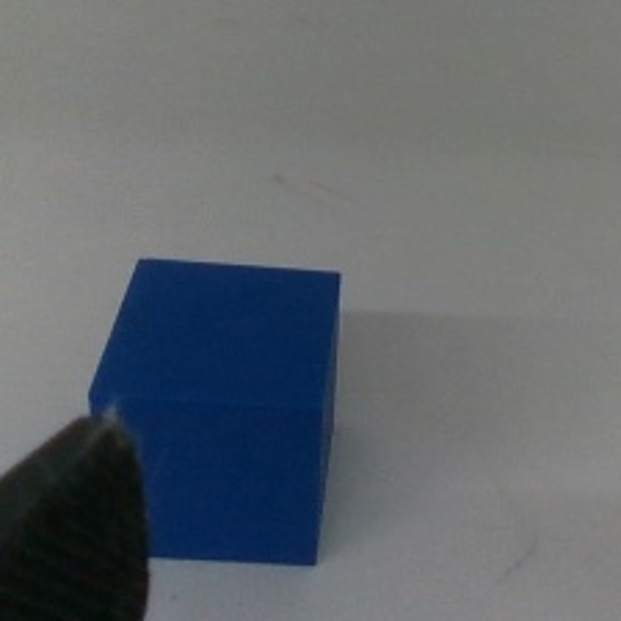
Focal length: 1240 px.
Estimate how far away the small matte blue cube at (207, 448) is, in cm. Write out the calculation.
Physical size ≈ 6.8 cm
Endpoints: (201, 559), (219, 267)
Size in pixels = √((219 - 201)² + (559 - 267)²) = 293 px
Distance from the camera = focal length × physical size / size in pixels = 1240 × 6.8 / 293 = 28.8 cm
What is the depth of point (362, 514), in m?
0.312
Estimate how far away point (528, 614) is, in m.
0.289
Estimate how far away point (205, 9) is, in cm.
57.1
